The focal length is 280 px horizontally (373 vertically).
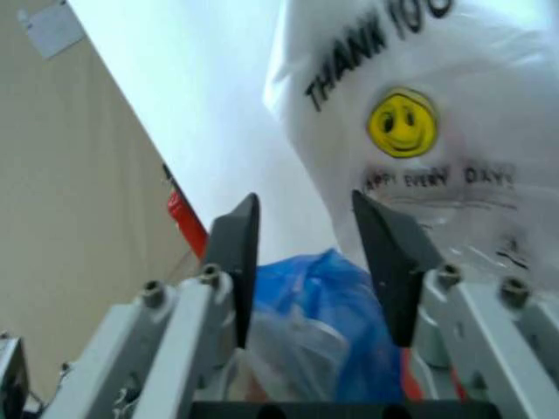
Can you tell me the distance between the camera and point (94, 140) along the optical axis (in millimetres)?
1919

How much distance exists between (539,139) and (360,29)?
7.81 inches

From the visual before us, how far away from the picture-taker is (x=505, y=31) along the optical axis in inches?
7.33

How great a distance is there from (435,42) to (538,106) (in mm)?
80

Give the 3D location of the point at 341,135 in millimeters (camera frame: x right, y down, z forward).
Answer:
(89, -77, 387)

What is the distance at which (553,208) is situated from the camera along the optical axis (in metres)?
0.22

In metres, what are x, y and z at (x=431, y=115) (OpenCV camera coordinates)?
(0.156, -0.072, 0.282)

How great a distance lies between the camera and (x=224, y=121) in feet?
2.01

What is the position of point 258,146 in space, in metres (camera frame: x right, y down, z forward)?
(-0.036, -0.099, 0.579)

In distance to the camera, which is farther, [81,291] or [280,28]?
[81,291]

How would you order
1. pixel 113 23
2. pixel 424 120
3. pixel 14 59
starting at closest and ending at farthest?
pixel 424 120 → pixel 113 23 → pixel 14 59

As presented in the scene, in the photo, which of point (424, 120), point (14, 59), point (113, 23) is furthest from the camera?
point (14, 59)

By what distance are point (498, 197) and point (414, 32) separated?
14.0 centimetres

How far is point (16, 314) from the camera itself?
1.69m

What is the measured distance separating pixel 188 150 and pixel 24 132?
5.239 feet

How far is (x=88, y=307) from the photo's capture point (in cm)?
188.2

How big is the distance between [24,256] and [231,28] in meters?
1.95

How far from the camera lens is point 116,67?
0.83 m

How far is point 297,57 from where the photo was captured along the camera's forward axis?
33.2 centimetres

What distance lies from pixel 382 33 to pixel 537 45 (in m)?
0.15

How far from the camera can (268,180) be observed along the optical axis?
611 millimetres

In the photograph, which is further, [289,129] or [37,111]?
[37,111]

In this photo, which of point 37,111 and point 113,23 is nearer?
point 113,23
